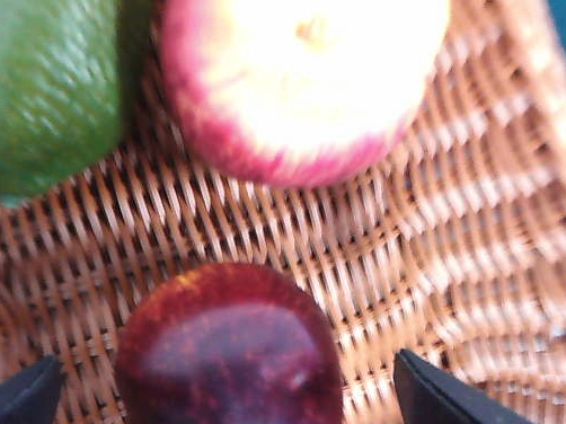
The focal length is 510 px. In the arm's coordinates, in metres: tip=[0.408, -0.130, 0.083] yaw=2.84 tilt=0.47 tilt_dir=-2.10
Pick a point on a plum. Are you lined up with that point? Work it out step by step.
Plum: at (231, 391)
Where the gripper would land: (233, 367)
Gap right in the image ≈ -0.001 m
Gap up in the image ≈ -0.003 m
Image right, in the arm's axes = (cos(yaw), sin(yaw)) = (cos(2.84), sin(2.84)) = (-0.955, 0.297)
Image up, in the arm's axes = (-sin(yaw), cos(yaw)) = (-0.297, -0.955)
Move = gap right × image right + gap up × image up = -0.001 × (-0.955, 0.297) + (-0.003) × (-0.297, -0.955) = (0.002, 0.003) m
New position = tip + move = (0.408, -0.130) + (0.002, 0.003) = (0.410, -0.127) m
Distance to move = √(0.002² + 0.003²) = 0.004 m
Lined up (within 0.02 m)? 0.004 < 0.02, so yes
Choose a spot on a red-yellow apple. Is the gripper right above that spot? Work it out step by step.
Red-yellow apple: at (306, 64)
Where the gripper would land: (233, 367)
Gap right in the image ≈ 0.015 m
Gap up in the image ≈ 0.067 m
Image right, in the arm's axes = (cos(yaw), sin(yaw)) = (cos(2.84), sin(2.84)) = (-0.955, 0.297)
Image up, in the arm's axes = (-sin(yaw), cos(yaw)) = (-0.297, -0.955)
Move = gap right × image right + gap up × image up = 0.015 × (-0.955, 0.297) + 0.067 × (-0.297, -0.955) = (-0.034, -0.060) m
New position = tip + move = (0.408, -0.130) + (-0.034, -0.060) = (0.374, -0.190) m
Distance to move = √((-0.034)² + (-0.060)²) = 0.069 m
Lined up (within 0.02 m)? 0.069 ≥ 0.02, so no
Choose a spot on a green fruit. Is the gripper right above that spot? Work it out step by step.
Green fruit: at (19, 68)
Where the gripper would land: (233, 367)
Gap right in the image ≈ -0.049 m
Gap up in the image ≈ 0.070 m
Image right, in the arm's axes = (cos(yaw), sin(yaw)) = (cos(2.84), sin(2.84)) = (-0.955, 0.297)
Image up, in the arm's axes = (-sin(yaw), cos(yaw)) = (-0.297, -0.955)
Move = gap right × image right + gap up × image up = -0.049 × (-0.955, 0.297) + 0.070 × (-0.297, -0.955) = (0.026, -0.081) m
New position = tip + move = (0.408, -0.130) + (0.026, -0.081) = (0.434, -0.211) m
Distance to move = √(0.026² + (-0.081)²) = 0.085 m
Lined up (within 0.02 m)? 0.085 ≥ 0.02, so no
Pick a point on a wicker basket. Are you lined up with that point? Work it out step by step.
Wicker basket: at (424, 232)
Where the gripper would land: (233, 367)
Gap right in the image ≈ 0.071 m
Gap up in the image ≈ 0.039 m
Image right, in the arm's axes = (cos(yaw), sin(yaw)) = (cos(2.84), sin(2.84)) = (-0.955, 0.297)
Image up, in the arm's axes = (-sin(yaw), cos(yaw)) = (-0.297, -0.955)
Move = gap right × image right + gap up × image up = 0.071 × (-0.955, 0.297) + 0.039 × (-0.297, -0.955) = (-0.079, -0.016) m
New position = tip + move = (0.408, -0.130) + (-0.079, -0.016) = (0.329, -0.146) m
Distance to move = √((-0.079)² + (-0.016)²) = 0.081 m
Lined up (within 0.02 m)? 0.081 ≥ 0.02, so no
